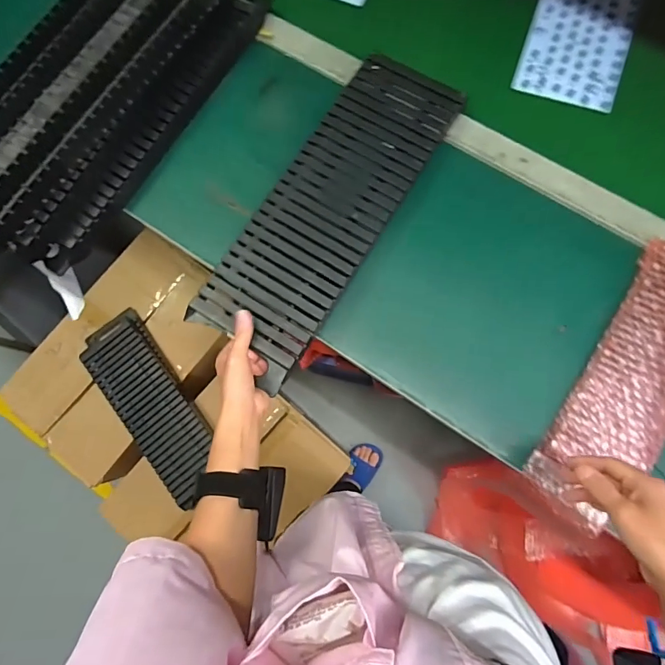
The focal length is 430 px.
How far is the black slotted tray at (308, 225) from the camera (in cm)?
50.4
